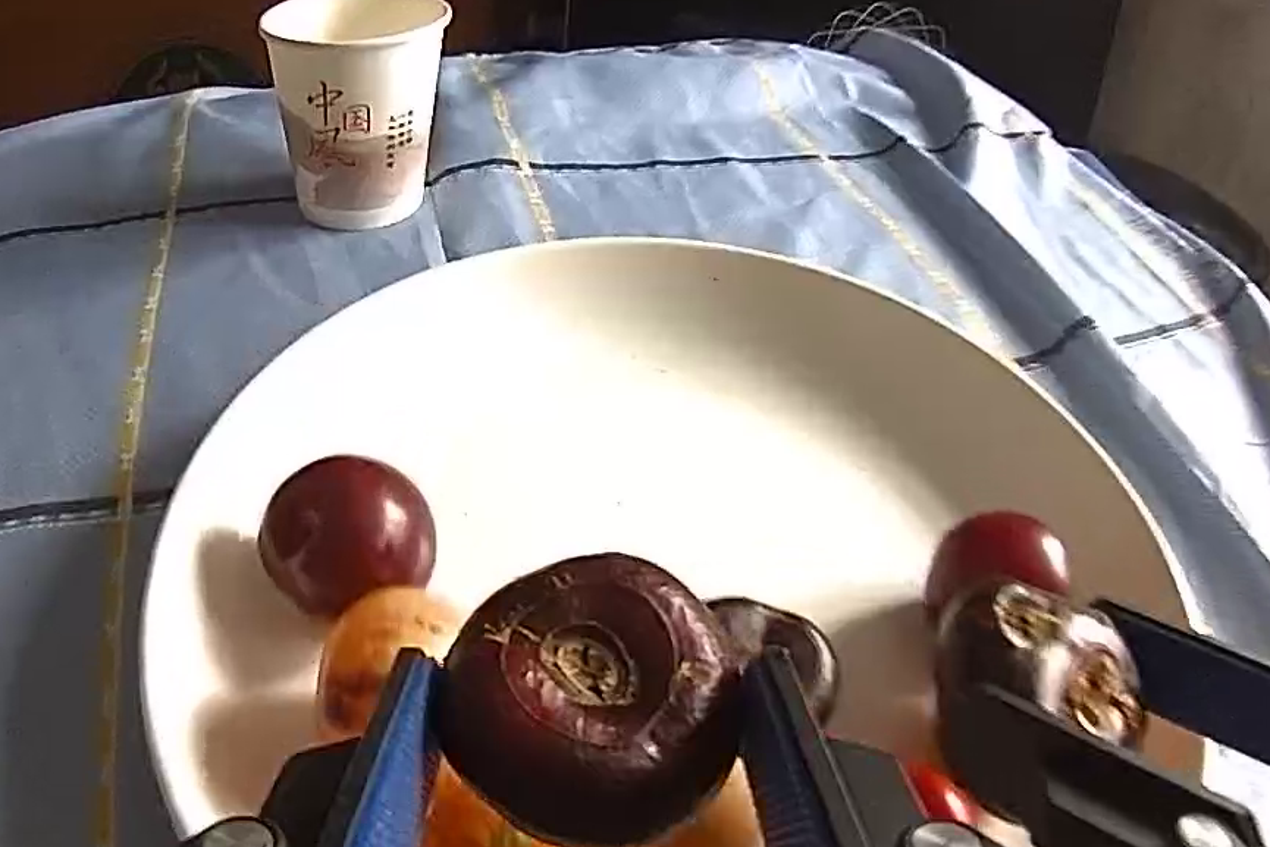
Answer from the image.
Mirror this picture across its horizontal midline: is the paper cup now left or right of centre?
left

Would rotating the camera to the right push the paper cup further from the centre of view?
yes

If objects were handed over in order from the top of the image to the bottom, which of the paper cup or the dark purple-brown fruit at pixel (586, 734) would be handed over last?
the dark purple-brown fruit

